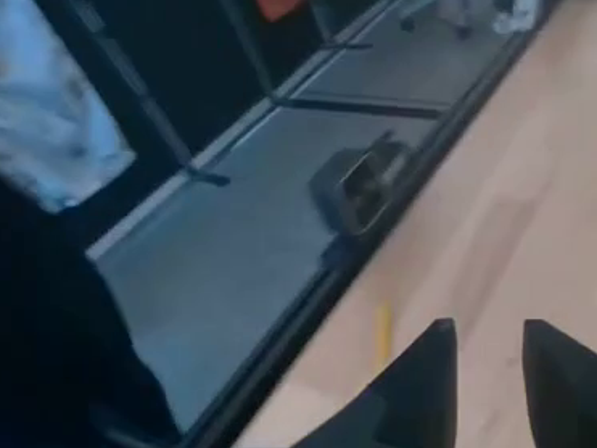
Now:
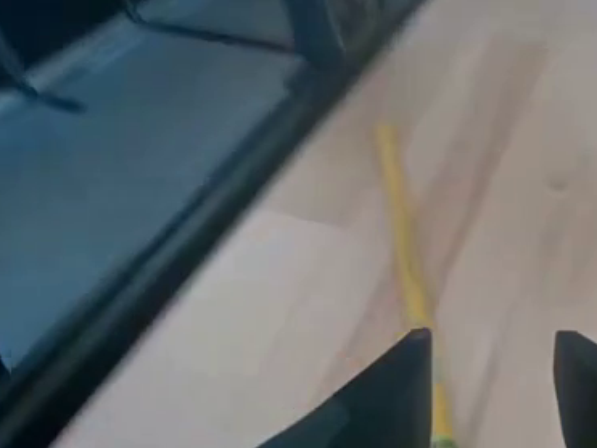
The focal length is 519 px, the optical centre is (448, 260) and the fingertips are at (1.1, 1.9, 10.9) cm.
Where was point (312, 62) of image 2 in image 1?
[341, 240]
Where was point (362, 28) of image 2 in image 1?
[378, 208]
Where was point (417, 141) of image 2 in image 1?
[415, 304]
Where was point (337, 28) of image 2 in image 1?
[351, 220]
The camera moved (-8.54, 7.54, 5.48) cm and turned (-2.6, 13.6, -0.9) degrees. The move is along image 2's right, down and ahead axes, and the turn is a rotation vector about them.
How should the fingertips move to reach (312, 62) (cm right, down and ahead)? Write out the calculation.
Match in image 1: (341, 240)
Lens distortion: small
With the camera's turn undone = (341, 240) rotated by (2.6, -13.6, 0.9) degrees = (203, 211)
Disparity in y = 211 - 62 = 149 px
Pixels from centre = 211 - 260 = -49 px
Depth = (focal length × move down - pixels from centre × move ahead) / disparity = (519 × 7.54 - (-49) × 5.48) / 149 = (3913.26 - (-268.52)) / 149 = 4181.78 / 149 = 28.1 cm
Right of the camera = (x - centre x) × depth / focal length = (312 - 448) × 28.1 / 519 = -7.4 cm
Down from the camera = (y - centre y) × depth / focal length = (62 - 260) × 28.1 / 519 = -10.7 cm
From the fingertips = (right, down, depth) - fingertips = (-7.4, -10.7, 28.1) - (1.1, 1.9, 10.9) = (-8.5, -12.6, 17.2) cm
Would closing now pinch that exact spot? no
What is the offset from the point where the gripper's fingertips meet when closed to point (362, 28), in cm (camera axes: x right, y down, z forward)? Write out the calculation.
Match in image 1: (378, 208)
Lens distortion: small
With the camera's turn undone = (378, 208) rotated by (2.6, -13.6, 0.9) degrees = (246, 178)
Disparity in y = 178 - 28 = 150 px
Pixels from centre = 178 - 260 = -82 px
Depth = (focal length × move down - pixels from centre × move ahead) / disparity = (519 × 7.54 - (-82) × 5.48) / 150 = (3913.26 - (-449.36)) / 150 = 4362.62 / 150 = 29.1 cm
Right of the camera = (x - centre x) × depth / focal length = (362 - 448) × 29.1 / 519 = -4.8 cm
Down from the camera = (y - centre y) × depth / focal length = (28 - 260) × 29.1 / 519 = -13.0 cm
From the fingertips = (right, down, depth) - fingertips = (-4.8, -13.0, 29.1) - (1.1, 1.9, 10.9) = (-5.9, -14.9, 18.2) cm
Would closing now pinch that exact spot? no
